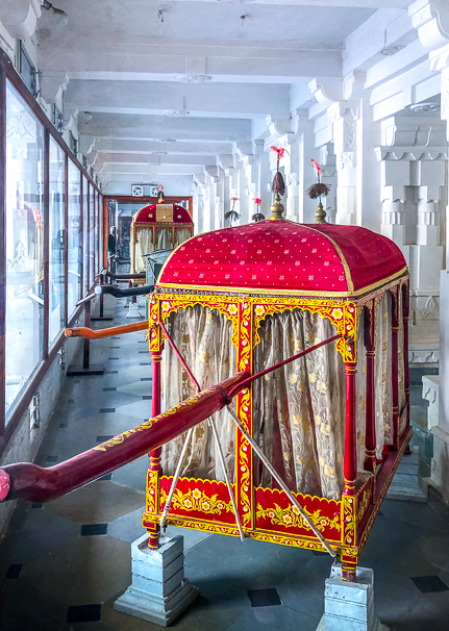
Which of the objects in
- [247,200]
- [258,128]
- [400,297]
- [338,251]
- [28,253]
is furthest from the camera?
[247,200]

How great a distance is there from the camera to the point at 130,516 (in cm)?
389

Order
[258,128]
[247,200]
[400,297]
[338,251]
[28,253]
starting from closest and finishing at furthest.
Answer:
[338,251] → [400,297] → [28,253] → [258,128] → [247,200]

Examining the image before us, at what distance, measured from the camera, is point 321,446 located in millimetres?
2815

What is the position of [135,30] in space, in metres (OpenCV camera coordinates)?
(-0.83, -2.68, 5.86)

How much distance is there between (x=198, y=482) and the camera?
2954mm

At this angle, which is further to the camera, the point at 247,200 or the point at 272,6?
the point at 247,200

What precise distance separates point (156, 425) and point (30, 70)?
4133 millimetres

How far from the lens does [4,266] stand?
3.59m

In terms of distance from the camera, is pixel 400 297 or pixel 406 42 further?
pixel 406 42

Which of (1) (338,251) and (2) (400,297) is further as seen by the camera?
(2) (400,297)

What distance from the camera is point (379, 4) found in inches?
164

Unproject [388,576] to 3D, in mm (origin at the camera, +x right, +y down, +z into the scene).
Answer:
(845, 1348, 3223)

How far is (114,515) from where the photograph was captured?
153 inches

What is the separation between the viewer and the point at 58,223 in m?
7.16

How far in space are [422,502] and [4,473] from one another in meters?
3.26

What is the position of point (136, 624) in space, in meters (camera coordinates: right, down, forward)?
(-0.39, 1.36, 2.75)

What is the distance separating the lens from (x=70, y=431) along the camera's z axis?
550 centimetres

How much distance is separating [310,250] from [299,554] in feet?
5.80

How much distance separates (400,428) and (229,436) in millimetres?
1605

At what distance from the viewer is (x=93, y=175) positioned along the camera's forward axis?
46.3 feet

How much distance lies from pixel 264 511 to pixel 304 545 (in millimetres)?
227

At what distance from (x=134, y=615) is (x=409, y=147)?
17.2ft
